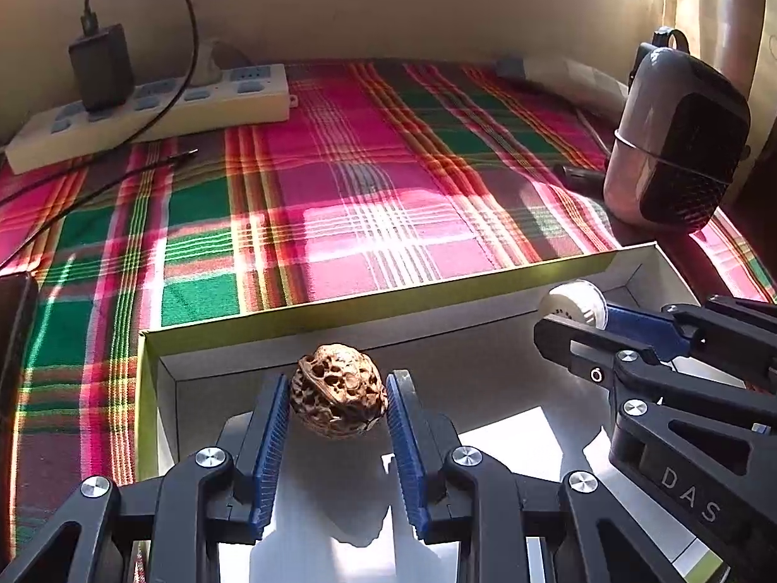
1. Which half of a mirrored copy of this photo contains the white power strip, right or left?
right
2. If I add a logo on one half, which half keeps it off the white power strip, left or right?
right
